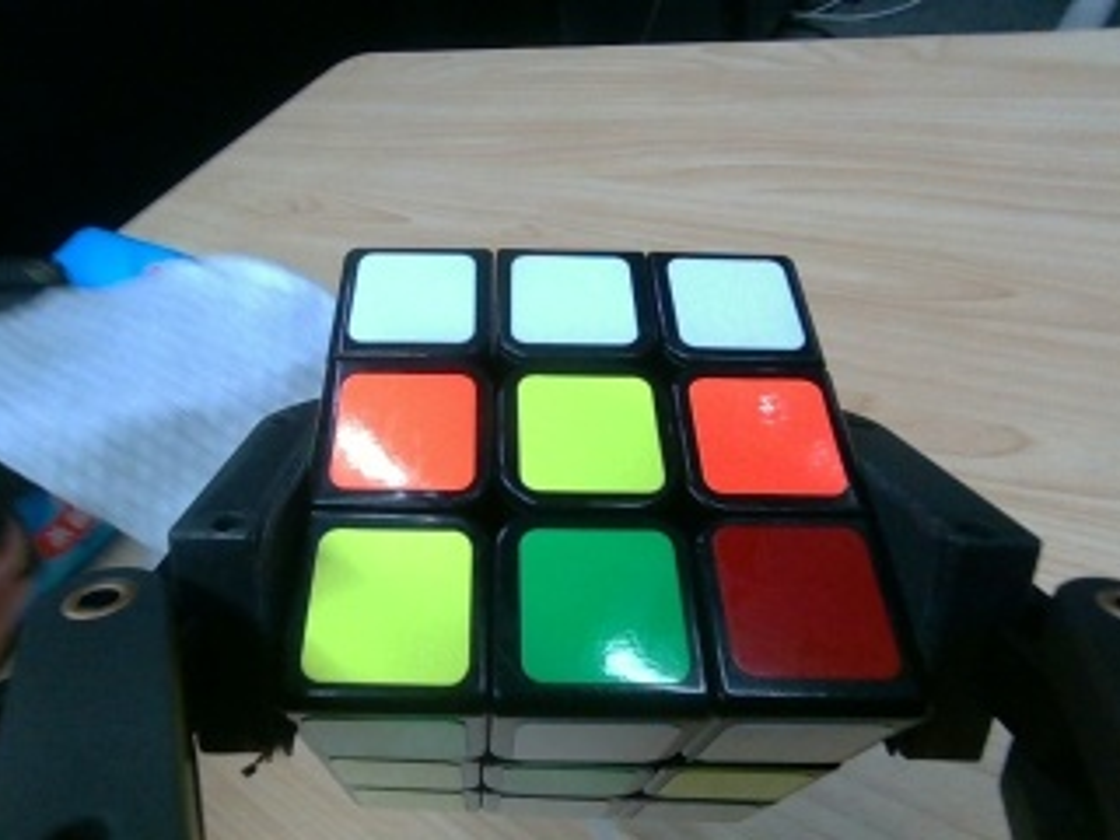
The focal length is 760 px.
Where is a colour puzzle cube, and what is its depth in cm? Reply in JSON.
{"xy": [596, 638], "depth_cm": 6.9}
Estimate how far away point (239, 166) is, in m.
0.537
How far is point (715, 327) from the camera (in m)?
0.083
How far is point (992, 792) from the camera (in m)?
0.161
